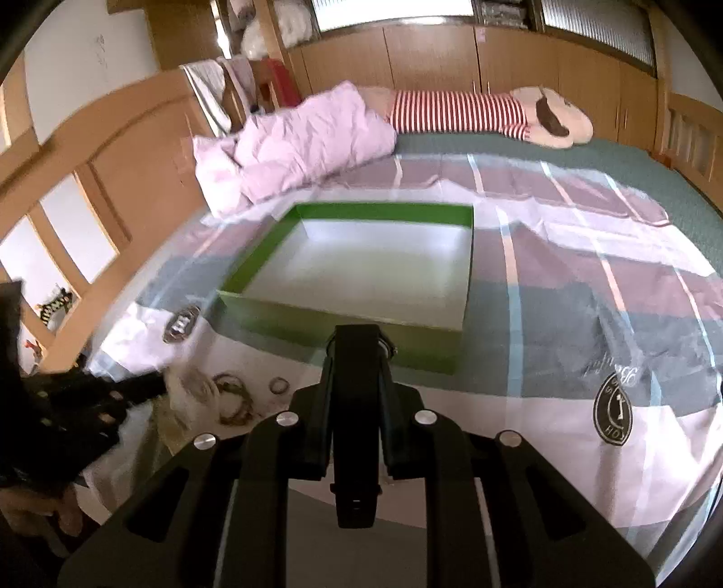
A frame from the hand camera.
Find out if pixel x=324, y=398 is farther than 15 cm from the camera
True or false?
false
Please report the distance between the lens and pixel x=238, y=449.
about 6.5 cm
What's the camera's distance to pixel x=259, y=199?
about 62.5 cm
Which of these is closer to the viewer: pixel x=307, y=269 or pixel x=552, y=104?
pixel x=307, y=269
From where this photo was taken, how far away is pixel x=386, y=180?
about 60.1 cm
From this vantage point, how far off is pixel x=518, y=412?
about 20.8 cm
